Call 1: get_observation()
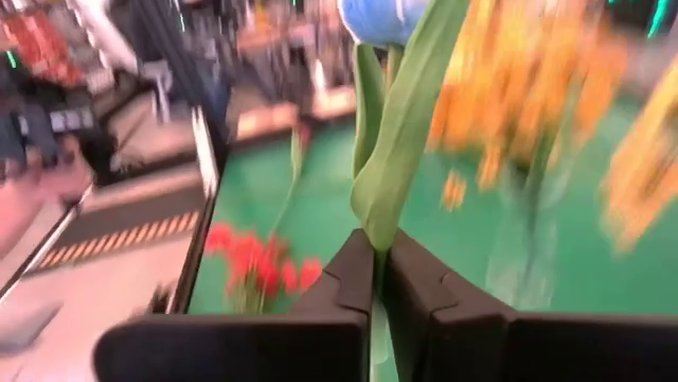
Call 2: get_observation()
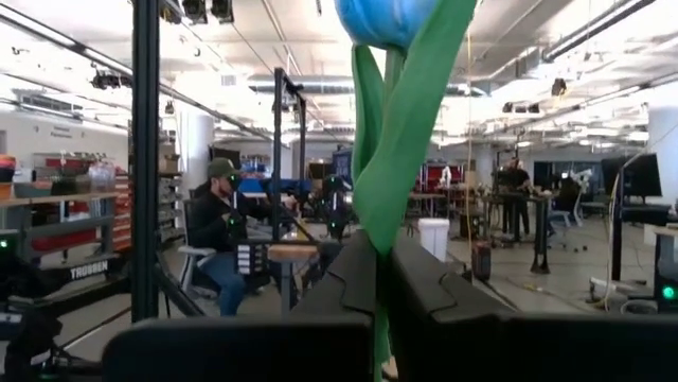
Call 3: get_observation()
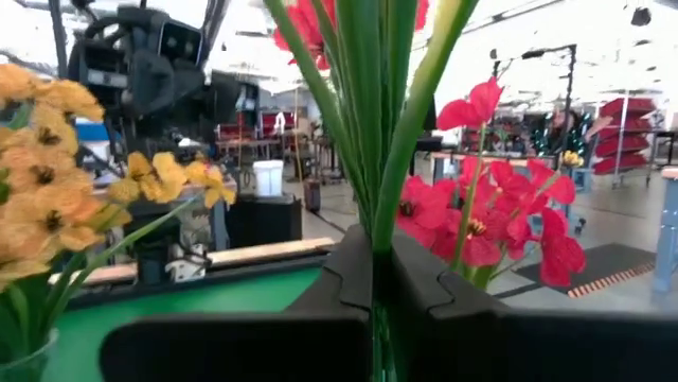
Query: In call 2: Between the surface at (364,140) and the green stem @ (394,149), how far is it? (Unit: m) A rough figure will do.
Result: 0.02 m
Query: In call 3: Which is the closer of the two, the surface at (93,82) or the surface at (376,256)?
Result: The surface at (376,256)
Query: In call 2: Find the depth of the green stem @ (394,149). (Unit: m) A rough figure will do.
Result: 0.09 m
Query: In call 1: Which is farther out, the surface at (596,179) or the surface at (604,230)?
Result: The surface at (596,179)
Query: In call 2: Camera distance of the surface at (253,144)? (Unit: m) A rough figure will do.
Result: 5.13 m
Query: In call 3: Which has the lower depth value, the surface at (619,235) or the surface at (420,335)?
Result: The surface at (420,335)
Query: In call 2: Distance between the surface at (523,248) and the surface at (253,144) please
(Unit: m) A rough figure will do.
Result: 4.31 m
